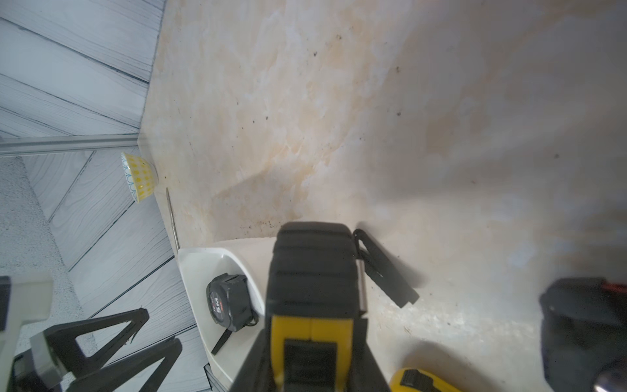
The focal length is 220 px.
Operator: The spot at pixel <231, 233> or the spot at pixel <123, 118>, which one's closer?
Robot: spot at pixel <231, 233>
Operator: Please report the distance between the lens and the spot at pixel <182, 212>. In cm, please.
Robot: 51.5
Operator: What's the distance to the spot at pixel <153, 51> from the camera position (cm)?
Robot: 39.6
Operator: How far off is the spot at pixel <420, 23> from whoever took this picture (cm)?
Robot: 11.0
